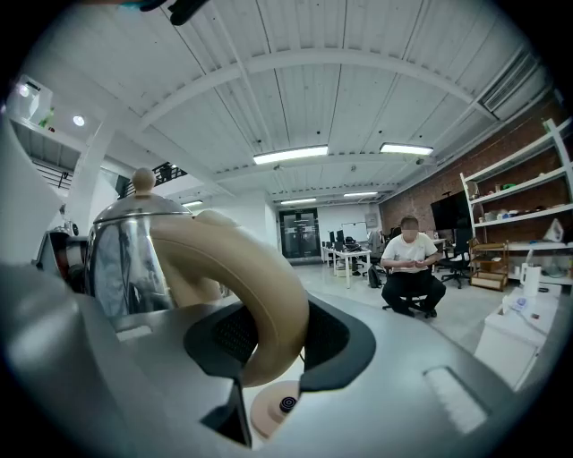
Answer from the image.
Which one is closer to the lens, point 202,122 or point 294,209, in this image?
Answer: point 202,122
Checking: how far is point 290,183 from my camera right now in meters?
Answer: 4.03 m
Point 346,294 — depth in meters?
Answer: 2.36 m
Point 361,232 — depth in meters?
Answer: 4.60 m
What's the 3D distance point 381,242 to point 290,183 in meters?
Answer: 3.08 m
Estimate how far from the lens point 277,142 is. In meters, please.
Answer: 2.21 m
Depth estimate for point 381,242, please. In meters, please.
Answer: 3.14 m
